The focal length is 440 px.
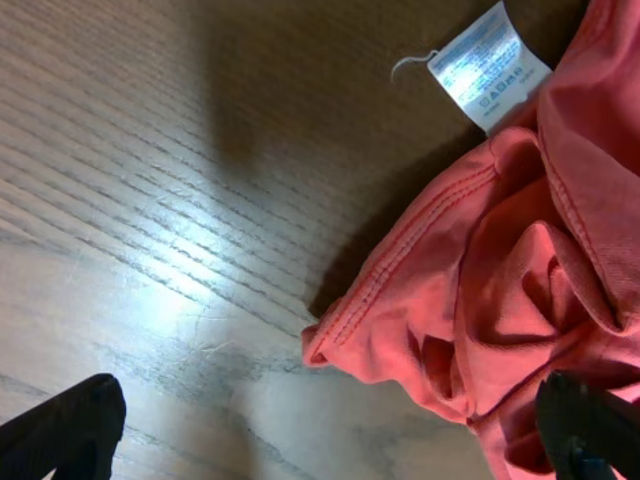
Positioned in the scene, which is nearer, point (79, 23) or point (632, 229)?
point (632, 229)

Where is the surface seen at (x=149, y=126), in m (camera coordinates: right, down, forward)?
(-0.062, -0.041, 0.161)

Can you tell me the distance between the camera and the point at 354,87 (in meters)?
0.162

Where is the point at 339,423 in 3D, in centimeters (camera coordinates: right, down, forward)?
(1.0, 8.8, 21.1)

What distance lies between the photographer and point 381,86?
16.2 cm

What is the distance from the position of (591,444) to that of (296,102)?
0.442 ft

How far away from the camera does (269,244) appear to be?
0.179 m

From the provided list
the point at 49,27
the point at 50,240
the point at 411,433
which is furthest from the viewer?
the point at 411,433

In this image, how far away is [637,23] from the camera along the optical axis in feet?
0.461

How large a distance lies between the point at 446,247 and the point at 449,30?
0.079 m

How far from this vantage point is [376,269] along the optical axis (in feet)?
0.518

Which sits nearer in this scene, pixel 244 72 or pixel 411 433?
pixel 244 72

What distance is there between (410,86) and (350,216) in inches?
2.14

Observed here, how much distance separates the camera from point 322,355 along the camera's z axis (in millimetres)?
174

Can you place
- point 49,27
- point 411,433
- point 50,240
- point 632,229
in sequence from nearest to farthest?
point 632,229 → point 49,27 → point 50,240 → point 411,433

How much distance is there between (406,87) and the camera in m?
0.163

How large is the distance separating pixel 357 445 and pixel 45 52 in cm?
21.0

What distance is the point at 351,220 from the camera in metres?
0.178

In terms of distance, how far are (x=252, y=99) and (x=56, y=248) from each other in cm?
9.6

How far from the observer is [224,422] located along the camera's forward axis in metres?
0.206

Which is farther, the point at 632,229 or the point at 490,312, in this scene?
the point at 490,312

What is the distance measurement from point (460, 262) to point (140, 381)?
146 millimetres

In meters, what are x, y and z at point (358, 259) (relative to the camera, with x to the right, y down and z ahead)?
(0.016, 0.008, 0.184)
